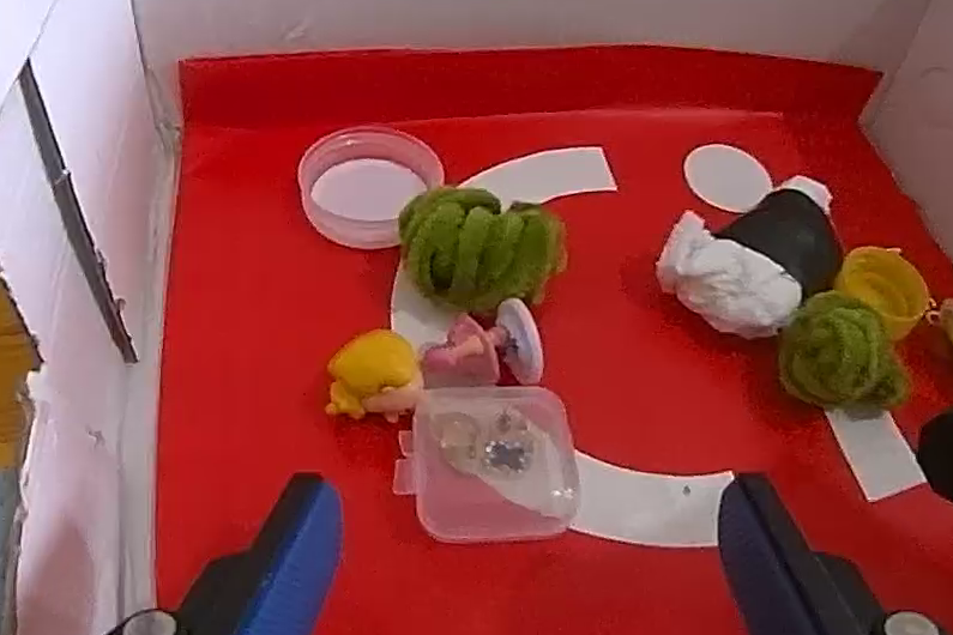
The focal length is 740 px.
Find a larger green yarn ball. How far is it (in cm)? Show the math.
Location: (470, 253)
Edge pixels: (403, 251), (565, 251)
Apparent size = 565 − 403 = 162 px
Real size ≈ 4.0 cm
Depth = focal length × real size ÷ apparent size = 740 × 4.0 ÷ 162 = 18.3 cm
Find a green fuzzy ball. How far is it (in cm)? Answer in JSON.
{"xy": [837, 351], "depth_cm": 17.1}
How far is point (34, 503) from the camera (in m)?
0.099
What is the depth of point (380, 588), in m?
0.141
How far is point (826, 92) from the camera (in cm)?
26.4
